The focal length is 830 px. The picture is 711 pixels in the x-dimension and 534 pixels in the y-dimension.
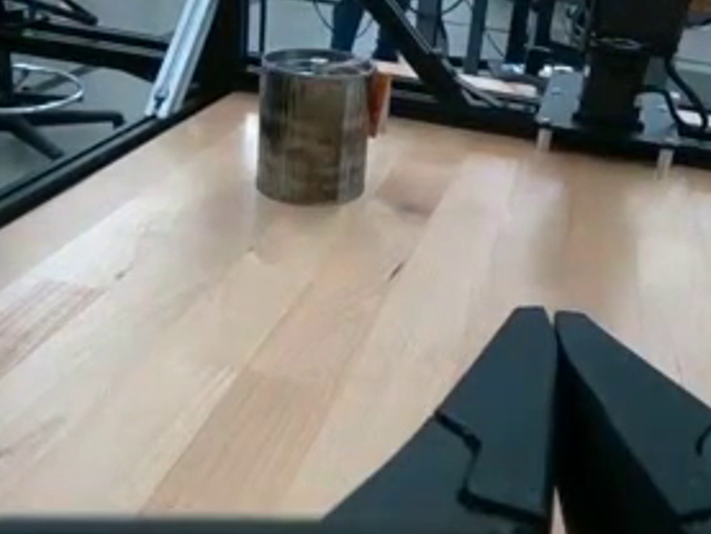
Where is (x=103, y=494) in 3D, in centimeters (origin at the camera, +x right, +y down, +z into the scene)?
(-9.1, 8.3, 33.1)

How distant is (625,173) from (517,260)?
20.8 centimetres

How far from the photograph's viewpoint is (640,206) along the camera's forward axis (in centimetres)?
61.2

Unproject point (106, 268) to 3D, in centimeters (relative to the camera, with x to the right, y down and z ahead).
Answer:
(-13.4, -0.1, 48.5)

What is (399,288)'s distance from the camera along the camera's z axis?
48.0cm

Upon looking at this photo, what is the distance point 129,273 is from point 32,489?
16.7 cm

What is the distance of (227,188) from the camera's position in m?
0.593

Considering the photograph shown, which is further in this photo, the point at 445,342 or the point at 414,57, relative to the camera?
the point at 414,57

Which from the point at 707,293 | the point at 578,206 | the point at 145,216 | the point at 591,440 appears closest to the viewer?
the point at 591,440

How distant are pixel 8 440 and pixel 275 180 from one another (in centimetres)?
26.8

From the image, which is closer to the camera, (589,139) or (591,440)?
(591,440)

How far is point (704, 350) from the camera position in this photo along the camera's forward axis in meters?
0.436

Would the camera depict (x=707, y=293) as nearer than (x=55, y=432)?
No

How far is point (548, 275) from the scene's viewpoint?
506 millimetres

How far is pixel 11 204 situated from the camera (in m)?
0.550

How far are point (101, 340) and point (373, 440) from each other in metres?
0.147

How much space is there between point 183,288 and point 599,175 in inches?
14.18

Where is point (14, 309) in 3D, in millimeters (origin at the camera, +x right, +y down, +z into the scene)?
(-166, 20, 443)

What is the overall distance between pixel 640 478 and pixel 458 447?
0.049 feet

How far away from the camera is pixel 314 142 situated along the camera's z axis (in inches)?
21.89

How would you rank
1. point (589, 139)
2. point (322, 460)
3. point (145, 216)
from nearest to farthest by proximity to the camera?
point (322, 460) < point (145, 216) < point (589, 139)

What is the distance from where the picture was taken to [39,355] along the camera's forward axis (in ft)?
1.338

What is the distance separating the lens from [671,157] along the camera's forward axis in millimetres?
691
